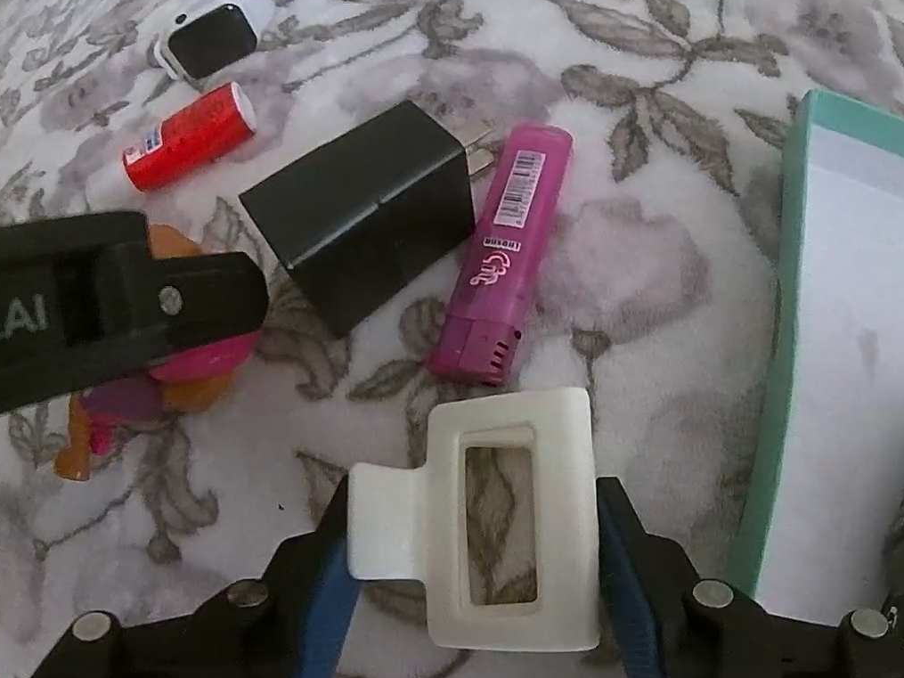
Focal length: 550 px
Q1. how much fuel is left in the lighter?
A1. can't tell from the photo

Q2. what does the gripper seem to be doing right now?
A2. It seems to be picking up or holding a white plastic piece, perhaps to move it to the tray.

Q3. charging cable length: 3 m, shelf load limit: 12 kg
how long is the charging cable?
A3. 3 m

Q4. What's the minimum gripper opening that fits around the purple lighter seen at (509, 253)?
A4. Approximately 0.019 metres

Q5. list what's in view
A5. A white plastic piece with a rectangular hole, a black plug adapter, a pink lighter, a red and white tube, a smartwatch-like item, a colourful item, a teal-edged white tray and black gripper parts, all on floral fabric.

